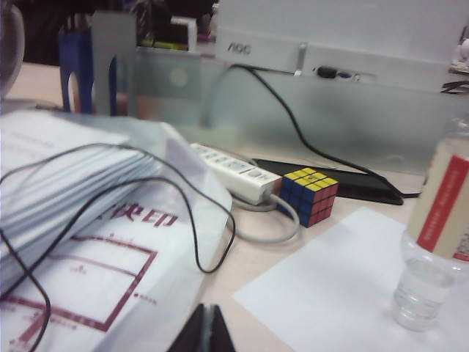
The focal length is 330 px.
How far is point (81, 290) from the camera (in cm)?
28.0
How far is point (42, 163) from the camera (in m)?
0.366
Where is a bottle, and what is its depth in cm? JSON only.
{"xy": [435, 237], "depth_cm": 27.1}
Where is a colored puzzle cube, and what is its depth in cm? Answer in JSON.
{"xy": [306, 188], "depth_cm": 44.3}
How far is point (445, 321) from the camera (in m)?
0.334
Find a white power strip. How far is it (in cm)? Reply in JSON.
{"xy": [248, 181], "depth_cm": 47.4}
